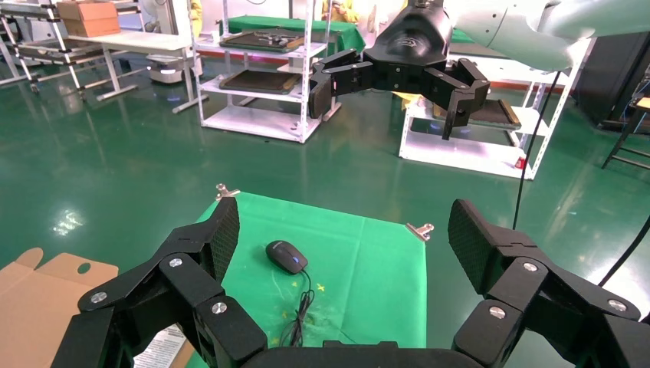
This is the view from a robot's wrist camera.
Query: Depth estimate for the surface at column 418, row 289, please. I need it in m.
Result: 0.690
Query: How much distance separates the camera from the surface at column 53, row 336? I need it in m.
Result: 0.568
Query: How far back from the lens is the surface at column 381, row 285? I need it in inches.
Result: 27.4
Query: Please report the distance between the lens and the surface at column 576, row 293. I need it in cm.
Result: 9.5
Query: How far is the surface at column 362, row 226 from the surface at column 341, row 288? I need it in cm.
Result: 20.3
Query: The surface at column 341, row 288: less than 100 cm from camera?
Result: yes
